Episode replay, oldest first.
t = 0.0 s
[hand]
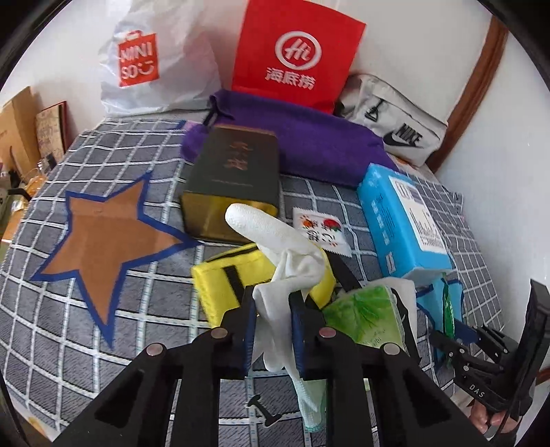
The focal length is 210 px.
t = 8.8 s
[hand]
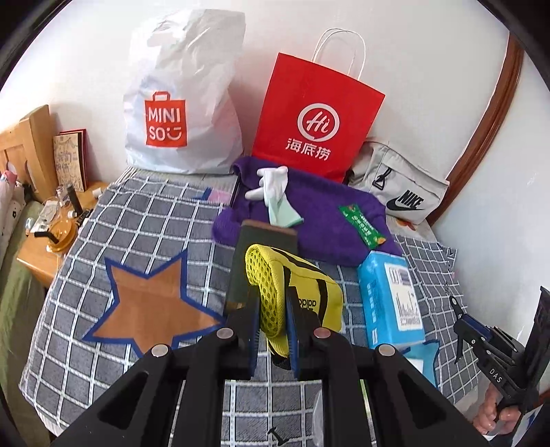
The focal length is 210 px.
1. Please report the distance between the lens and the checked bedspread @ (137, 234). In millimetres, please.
280
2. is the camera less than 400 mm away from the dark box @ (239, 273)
yes
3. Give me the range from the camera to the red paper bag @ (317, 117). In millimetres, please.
359
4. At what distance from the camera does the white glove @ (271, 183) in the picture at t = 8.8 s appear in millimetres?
364
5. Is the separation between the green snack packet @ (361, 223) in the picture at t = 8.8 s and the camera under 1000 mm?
yes
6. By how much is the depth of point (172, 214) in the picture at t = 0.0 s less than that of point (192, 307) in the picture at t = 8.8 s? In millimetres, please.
45
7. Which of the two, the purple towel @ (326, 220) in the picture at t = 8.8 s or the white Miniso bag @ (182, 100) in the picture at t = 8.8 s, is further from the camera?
purple towel
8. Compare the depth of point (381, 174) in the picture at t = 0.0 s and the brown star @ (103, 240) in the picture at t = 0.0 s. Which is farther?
point (381, 174) in the picture at t = 0.0 s
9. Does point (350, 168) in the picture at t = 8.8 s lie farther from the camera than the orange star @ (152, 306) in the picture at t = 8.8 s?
yes
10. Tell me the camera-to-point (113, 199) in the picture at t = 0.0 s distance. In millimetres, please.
187
